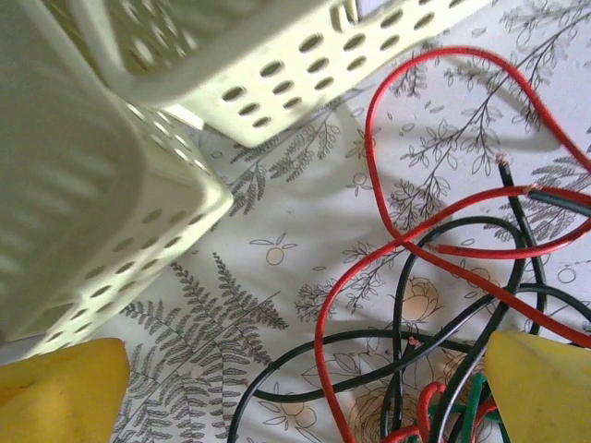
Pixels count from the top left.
- How far does the hand need to go straight ahead to be even with the pale perforated basket at pixel (253, 71)?
- 4.9 centimeters
- Test item: indicate whether the pale perforated basket at pixel (253, 71) is located left or right of the gripper.
- Left
- Need the vertical delta between the gripper's pointing axis and the pale perforated basket at pixel (253, 71) in gripper coordinates.
- 6.5 centimeters up
